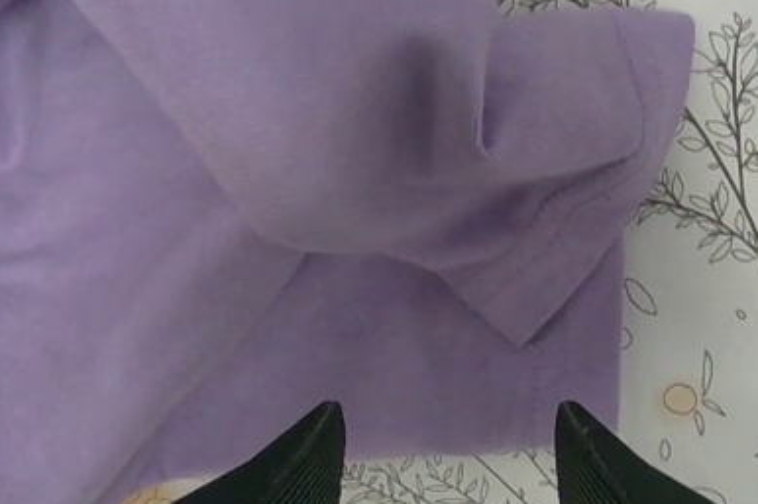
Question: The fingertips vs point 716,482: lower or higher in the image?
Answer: The fingertips are higher in the image.

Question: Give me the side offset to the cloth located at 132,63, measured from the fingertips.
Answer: Probably 5.2 centimetres left.

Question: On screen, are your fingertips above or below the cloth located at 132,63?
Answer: The fingertips appear below the cloth located at 132,63 in the shot.

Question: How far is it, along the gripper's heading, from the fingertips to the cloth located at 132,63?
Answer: That'd be 3.3 centimetres.

